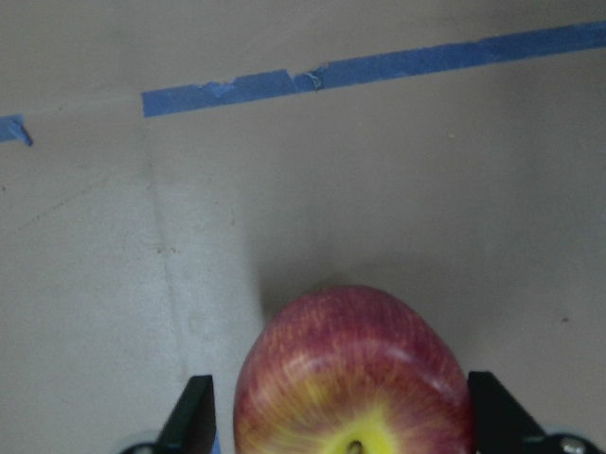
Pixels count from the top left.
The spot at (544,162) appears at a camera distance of 0.172 m.
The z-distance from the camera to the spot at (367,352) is 0.126 m.
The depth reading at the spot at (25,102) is 0.180 m.
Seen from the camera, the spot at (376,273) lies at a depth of 0.180 m.
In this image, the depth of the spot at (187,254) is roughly 0.183 m.
